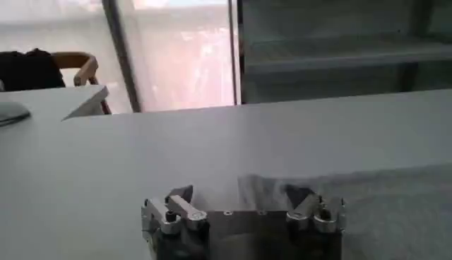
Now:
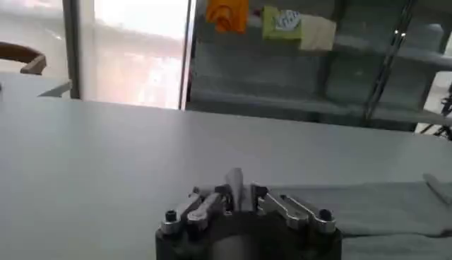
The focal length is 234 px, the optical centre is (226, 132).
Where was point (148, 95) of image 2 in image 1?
[201, 77]
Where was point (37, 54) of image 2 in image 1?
[88, 58]
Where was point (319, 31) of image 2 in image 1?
out of view
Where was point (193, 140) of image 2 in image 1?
[261, 172]
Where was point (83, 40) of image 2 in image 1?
[127, 32]
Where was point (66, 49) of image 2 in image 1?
[114, 45]
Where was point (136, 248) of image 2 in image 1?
out of view
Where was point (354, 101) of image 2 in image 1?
out of view
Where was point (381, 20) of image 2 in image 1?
out of view
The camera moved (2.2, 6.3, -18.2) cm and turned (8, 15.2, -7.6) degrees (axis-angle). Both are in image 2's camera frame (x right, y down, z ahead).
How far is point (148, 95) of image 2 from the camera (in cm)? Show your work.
In image 1: (201, 77)
Lens distortion: small
With the camera's turn undone = (201, 77) rotated by (-8, -15.2, 7.6) degrees = (142, 101)
Shift in x = 142 − 148 = -6 px, too small to triangulate
Estimated depth ≈ 163.6 cm
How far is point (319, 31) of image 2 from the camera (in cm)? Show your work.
In image 1: out of view, so can't triangulate
Estimated depth ≈ 112.2 cm
